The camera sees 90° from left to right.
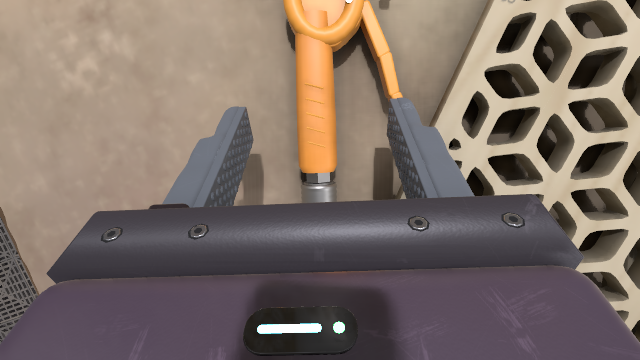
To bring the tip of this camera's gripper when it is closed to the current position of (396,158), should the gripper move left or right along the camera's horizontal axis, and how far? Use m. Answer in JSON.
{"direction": "right", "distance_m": 0.035}

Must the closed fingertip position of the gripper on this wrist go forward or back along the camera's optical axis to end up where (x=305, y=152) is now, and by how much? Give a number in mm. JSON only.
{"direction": "forward", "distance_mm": 21}

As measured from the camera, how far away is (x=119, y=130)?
0.679ft

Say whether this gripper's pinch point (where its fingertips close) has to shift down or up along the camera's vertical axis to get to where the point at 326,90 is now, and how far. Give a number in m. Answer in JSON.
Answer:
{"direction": "up", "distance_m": 0.019}

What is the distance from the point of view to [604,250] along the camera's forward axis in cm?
18.2

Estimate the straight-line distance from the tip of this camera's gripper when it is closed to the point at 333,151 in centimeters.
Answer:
2.8

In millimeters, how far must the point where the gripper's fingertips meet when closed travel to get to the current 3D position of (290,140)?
46

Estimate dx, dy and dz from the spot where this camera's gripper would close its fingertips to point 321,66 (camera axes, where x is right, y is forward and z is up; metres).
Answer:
(0.002, 0.014, 0.032)

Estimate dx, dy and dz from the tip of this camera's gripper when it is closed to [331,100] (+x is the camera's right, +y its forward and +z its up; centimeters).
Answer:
(0.7, 1.8, 1.5)

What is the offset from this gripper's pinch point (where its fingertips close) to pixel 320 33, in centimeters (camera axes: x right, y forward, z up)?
(0.1, 1.0, 4.9)

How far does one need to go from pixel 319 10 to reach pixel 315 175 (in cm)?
9.0

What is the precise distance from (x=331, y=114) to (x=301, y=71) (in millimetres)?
29

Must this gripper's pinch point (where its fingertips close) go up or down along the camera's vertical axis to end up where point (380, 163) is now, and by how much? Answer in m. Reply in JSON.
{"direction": "down", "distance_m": 0.020}

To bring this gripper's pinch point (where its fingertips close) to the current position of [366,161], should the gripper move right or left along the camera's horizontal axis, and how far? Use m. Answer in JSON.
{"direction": "right", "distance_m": 0.030}

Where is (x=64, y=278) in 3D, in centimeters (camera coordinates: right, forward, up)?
(-5.5, 6.8, -2.1)

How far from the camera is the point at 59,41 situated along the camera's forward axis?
0.657 feet

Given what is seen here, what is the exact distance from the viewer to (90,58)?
0.660ft

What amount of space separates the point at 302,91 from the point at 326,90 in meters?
0.013

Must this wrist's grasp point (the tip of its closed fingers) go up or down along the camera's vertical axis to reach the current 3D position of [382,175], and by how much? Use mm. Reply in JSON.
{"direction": "down", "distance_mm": 27}

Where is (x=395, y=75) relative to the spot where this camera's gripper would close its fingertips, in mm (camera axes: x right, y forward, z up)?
(43, 17, 28)
